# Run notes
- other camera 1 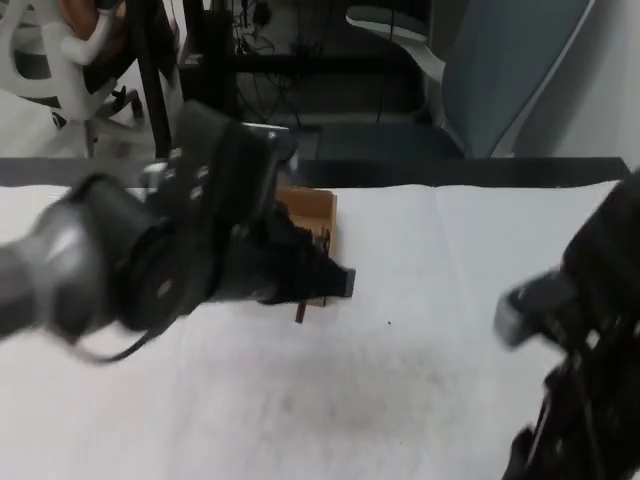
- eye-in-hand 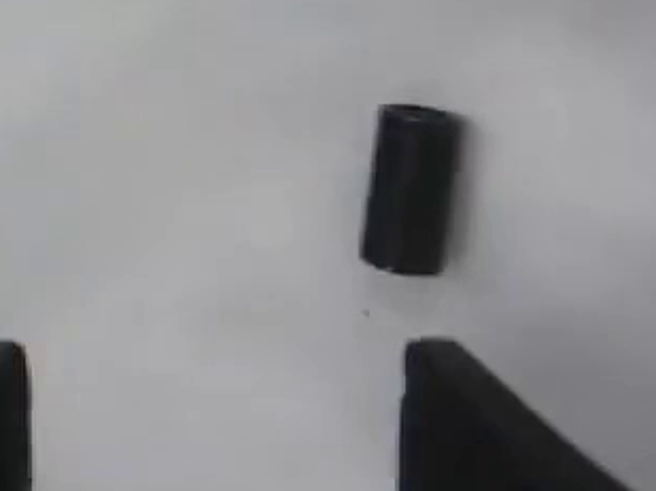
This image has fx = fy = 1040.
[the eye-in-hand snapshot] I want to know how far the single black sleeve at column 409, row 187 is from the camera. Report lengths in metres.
roughly 0.223 meters
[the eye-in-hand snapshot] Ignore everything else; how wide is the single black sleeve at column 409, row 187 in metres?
roughly 0.022 meters
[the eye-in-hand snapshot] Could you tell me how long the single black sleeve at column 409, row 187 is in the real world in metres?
roughly 0.037 meters
